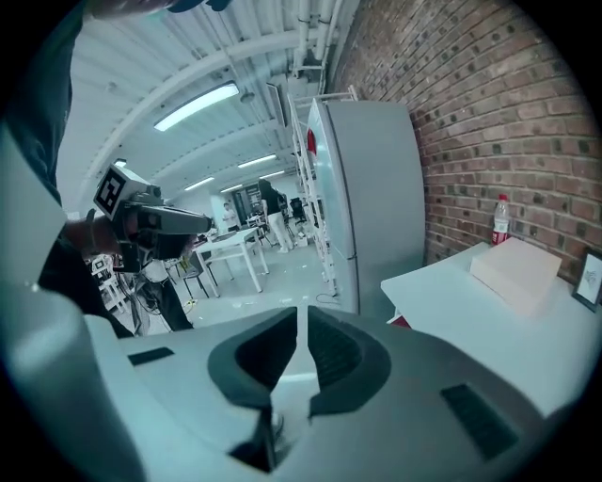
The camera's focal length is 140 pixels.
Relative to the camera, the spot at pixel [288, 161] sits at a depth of 3.97m.
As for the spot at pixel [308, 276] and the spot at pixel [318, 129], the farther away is the spot at pixel [308, 276].
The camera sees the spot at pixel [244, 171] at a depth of 3.91m.
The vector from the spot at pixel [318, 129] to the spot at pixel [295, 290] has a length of 1.63m.
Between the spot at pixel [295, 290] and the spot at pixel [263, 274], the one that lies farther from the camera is the spot at pixel [263, 274].
